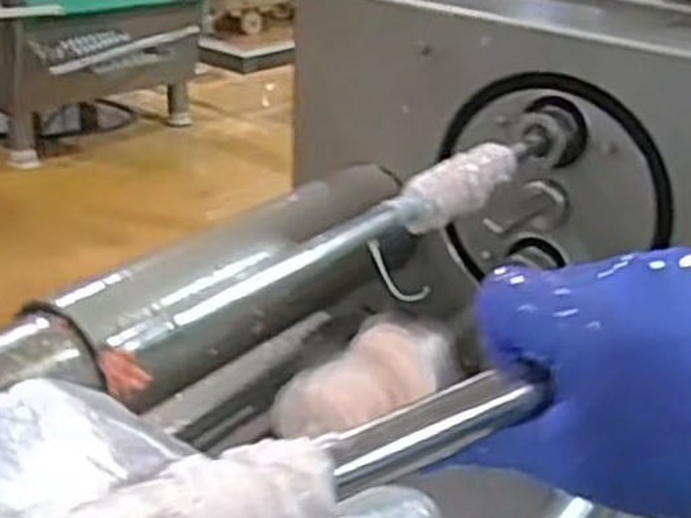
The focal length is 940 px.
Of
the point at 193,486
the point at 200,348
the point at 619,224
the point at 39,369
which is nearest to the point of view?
the point at 193,486

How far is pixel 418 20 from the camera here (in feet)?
3.205

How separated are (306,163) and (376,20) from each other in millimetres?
203

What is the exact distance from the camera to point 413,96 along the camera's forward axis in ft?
3.305

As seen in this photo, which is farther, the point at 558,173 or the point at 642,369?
the point at 558,173

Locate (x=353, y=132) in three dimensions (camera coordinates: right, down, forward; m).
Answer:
(0.010, -0.145, 1.078)

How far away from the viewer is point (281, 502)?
0.262 meters

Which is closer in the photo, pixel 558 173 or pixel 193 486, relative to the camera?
pixel 193 486

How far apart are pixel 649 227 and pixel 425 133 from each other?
26.1 cm

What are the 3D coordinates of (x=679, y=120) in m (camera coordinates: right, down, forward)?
(0.308, -0.128, 0.847)

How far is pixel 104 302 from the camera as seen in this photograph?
0.771 m

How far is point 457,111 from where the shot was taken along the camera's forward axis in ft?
3.230

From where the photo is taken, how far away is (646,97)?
33.99 inches

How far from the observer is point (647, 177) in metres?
0.885

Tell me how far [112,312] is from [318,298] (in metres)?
0.225

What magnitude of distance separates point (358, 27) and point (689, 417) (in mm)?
813

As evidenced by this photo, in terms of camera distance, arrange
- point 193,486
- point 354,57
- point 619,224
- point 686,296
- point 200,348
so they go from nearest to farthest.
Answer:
point 193,486 → point 686,296 → point 200,348 → point 619,224 → point 354,57

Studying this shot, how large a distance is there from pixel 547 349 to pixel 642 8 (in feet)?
5.412

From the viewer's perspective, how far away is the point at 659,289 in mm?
292

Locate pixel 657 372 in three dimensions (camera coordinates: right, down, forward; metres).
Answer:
(0.094, 0.034, 0.277)

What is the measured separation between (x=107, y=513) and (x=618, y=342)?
0.504ft

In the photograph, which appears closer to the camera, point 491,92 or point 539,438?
point 539,438

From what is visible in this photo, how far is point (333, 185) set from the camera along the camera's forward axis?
101.7 cm
